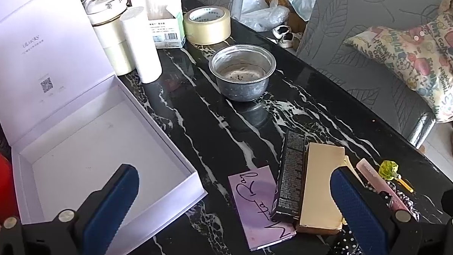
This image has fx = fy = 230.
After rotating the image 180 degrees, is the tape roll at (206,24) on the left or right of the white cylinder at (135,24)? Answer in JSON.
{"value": "left"}
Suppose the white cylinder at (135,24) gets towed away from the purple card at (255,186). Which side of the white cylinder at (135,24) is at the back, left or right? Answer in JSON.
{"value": "right"}
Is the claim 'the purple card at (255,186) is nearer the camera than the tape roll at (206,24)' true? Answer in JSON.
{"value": "yes"}
